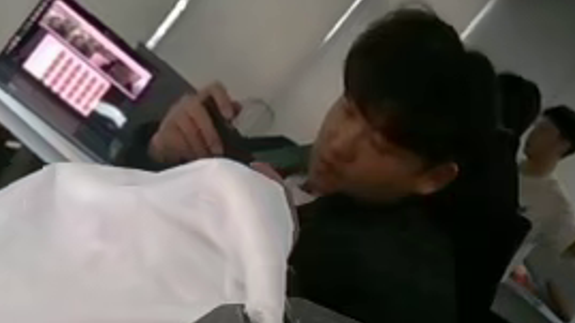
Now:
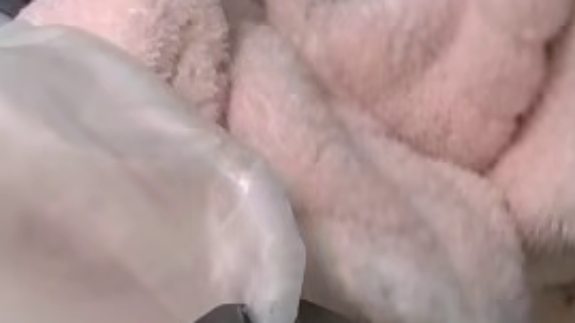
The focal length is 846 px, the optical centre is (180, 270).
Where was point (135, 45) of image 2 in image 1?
out of view
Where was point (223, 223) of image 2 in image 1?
out of view
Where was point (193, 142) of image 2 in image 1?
out of view
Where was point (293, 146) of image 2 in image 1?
out of view
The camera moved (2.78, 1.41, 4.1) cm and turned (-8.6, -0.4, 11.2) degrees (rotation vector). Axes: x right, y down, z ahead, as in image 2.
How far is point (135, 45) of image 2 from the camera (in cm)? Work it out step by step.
Same point in image 1: out of view, so can't triangulate
Depth by eye ≈ 12.0 cm
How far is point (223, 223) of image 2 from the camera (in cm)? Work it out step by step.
Same point in image 1: out of view, so can't triangulate
Depth by eye ≈ 10.2 cm
